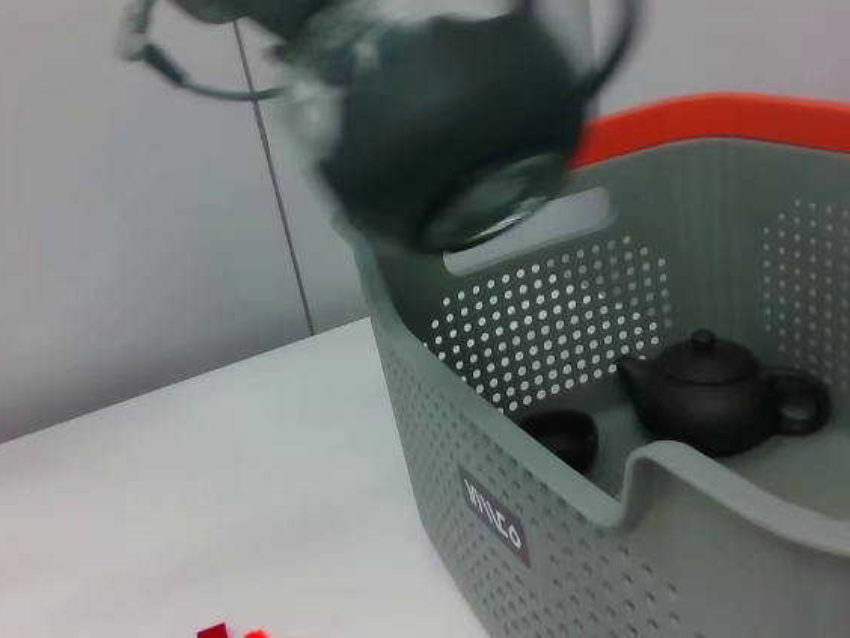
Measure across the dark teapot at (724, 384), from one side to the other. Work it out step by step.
Real size: about 6.9 cm
Edges: (710, 332), (742, 451)
Apparent size = sqrt((742 - 710)^2 + (451 - 332)^2) = 123 px
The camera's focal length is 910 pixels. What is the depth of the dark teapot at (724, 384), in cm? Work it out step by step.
Distance = focal length * real size / apparent size = 910 * 6.9 / 123 = 51.0 cm
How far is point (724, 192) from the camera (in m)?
0.538
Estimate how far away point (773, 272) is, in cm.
53.0
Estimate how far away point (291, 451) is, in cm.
63.5
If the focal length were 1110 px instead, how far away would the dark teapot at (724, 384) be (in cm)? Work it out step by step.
Distance = focal length * real size / apparent size = 1110 * 6.9 / 123 = 62.3 cm
